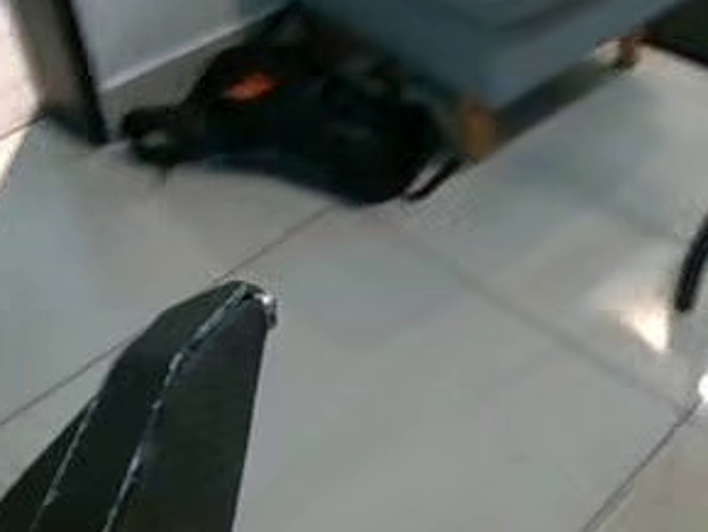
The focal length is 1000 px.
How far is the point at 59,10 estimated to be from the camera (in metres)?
1.290

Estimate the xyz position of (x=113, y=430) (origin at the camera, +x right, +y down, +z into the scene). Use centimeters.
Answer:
(-1.9, 1.3, 8.4)

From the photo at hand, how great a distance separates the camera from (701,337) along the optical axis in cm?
108.1

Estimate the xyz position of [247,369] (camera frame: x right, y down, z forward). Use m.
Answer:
(-0.011, 0.011, 0.107)

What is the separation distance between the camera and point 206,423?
9.5cm

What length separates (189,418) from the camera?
9.1 centimetres

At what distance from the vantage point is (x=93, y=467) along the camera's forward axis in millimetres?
81

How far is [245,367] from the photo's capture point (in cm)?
10.6

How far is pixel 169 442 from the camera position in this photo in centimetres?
8.6

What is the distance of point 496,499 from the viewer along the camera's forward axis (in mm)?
962

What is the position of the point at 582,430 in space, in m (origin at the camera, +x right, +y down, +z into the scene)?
(0.235, 0.169, 1.007)

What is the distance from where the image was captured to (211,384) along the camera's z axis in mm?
95

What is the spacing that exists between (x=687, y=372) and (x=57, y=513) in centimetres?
104.9
